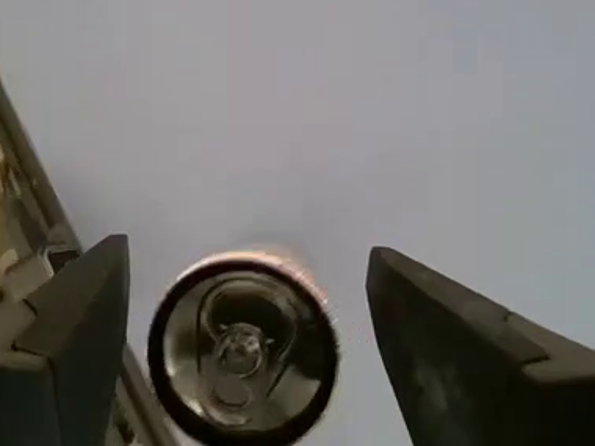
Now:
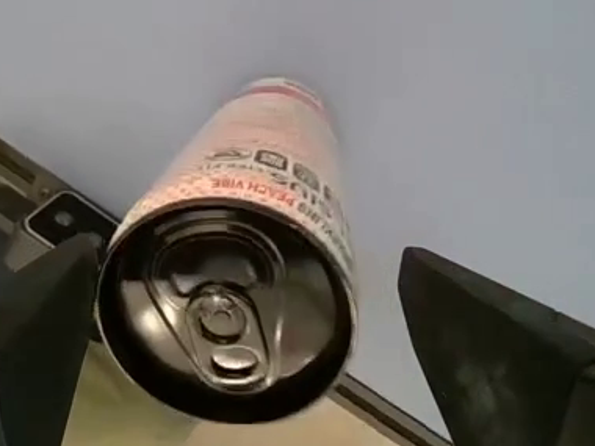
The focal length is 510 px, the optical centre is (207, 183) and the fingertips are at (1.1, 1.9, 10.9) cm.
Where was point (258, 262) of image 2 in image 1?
[282, 326]
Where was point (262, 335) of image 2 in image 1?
[265, 380]
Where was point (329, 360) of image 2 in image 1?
[305, 416]
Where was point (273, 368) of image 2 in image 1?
[262, 409]
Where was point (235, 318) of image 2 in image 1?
[249, 360]
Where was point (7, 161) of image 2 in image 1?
[40, 201]
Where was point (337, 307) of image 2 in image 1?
[325, 376]
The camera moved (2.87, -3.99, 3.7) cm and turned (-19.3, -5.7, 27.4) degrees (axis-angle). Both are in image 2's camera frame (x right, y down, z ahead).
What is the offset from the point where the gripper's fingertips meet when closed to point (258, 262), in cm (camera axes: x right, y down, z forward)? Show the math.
Match in image 1: (282, 326)
Lens distortion: small
Without the rotation = (282, 326) rotated by (19.3, 5.7, -27.4) degrees = (348, 96)
Disparity in y = 96 − 262 = -166 px
Pixels from centre = 96 − 183 = -87 px
Depth = (focal length × move down − pixels from centre × move ahead) / disparity = (510 × (-3.99) − (-87) × 3.7) / (-166) = (-2034.9 − (-321.9)) / (-166) = -1713 / (-166) = 10.3 cm
Right of the camera = (x − centre x) × depth / focal length = (258 − 207) × 10.3 / 510 = 1.0 cm
Down from the camera = (y − centre y) × depth / focal length = (262 − 183) × 10.3 / 510 = 1.6 cm
From the fingertips = (right, down, depth) − fingertips = (1.0, 1.6, 10.3) − (1.1, 1.9, 10.9) = (-0.1, -0.3, -0.6) cm
Between the fingers? yes
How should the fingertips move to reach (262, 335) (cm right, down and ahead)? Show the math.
Match in image 1: (265, 380)
Lens distortion: small
Without the rotation = (265, 380) rotated by (19.3, 5.7, -27.4) degrees = (353, 150)
Disparity in y = 150 − 335 = -185 px
Pixels from centre = 150 − 183 = -33 px
Depth = (focal length × move down − pixels from centre × move ahead) / disparity = (510 × (-3.99) − (-33) × 3.7) / (-185) = (-2034.9 − (-122.1)) / (-185) = -1912.8 / (-185) = 10.3 cm
Right of the camera = (x − centre x) × depth / focal length = (262 − 207) × 10.3 / 510 = 1.1 cm
Down from the camera = (y − centre y) × depth / focal length = (335 − 183) × 10.3 / 510 = 3.1 cm
From the fingertips = (right, down, depth) − fingertips = (1.1, 3.1, 10.3) − (1.1, 1.9, 10.9) = (0.0, 1.2, -0.6) cm
Between the fingers? yes
